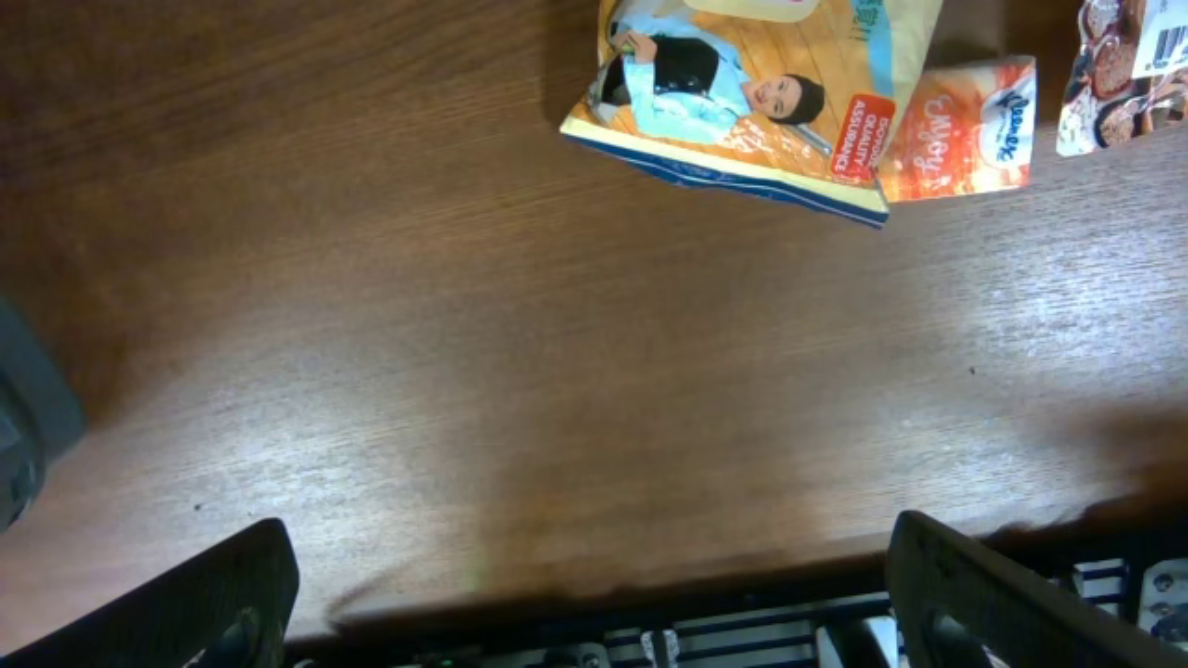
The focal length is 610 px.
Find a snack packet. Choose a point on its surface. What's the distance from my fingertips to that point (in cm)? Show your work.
Where the fingertips would meet: pixel (589, 548), depth ≈ 9.5 cm
Snack packet: pixel (748, 95), depth ≈ 21.7 cm
Forward = object depth - fingertip depth = 21.7 - 9.5 = 12.2 cm
Right of the fingertips ≈ 5.6 cm
Down from the fingertips ≈ -12.0 cm
Distance = √(forward² + right² + down²) = √(12.2² + 5.6² + (-12.0)²) = 18.0 cm
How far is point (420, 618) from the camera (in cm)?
39.8
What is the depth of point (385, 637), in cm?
40.6
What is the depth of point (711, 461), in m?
0.34
